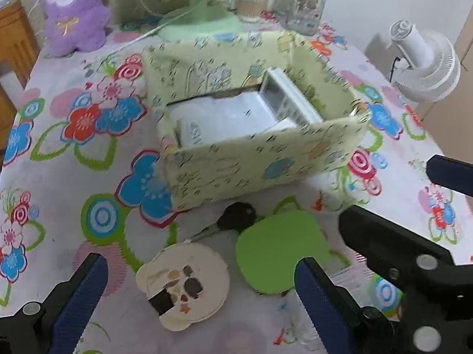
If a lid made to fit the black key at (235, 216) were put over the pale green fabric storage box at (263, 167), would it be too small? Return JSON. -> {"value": "yes"}
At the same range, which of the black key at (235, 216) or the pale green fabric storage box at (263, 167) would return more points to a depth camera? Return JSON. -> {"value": "the pale green fabric storage box"}
